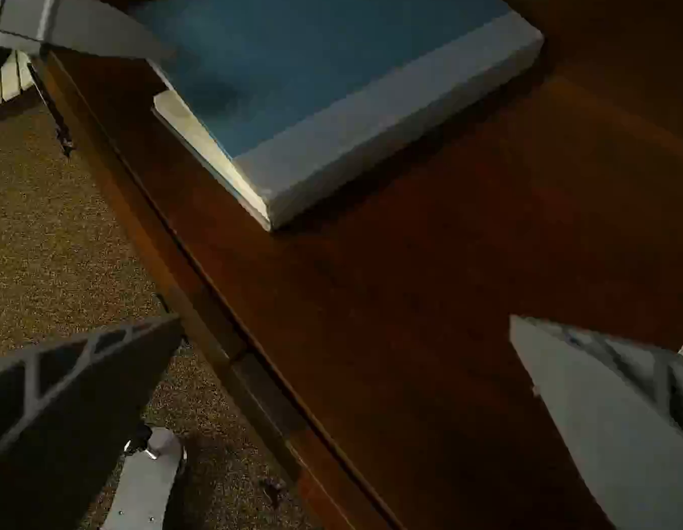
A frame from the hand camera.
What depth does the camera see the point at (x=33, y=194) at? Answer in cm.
Approximately 143.5 cm
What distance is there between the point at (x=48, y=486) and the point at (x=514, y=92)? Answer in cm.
Approximately 34.4 cm
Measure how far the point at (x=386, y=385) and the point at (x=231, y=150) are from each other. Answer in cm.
Approximately 13.9 cm
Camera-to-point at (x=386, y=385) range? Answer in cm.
Approximately 21.5 cm
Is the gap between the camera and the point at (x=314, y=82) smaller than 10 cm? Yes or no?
No
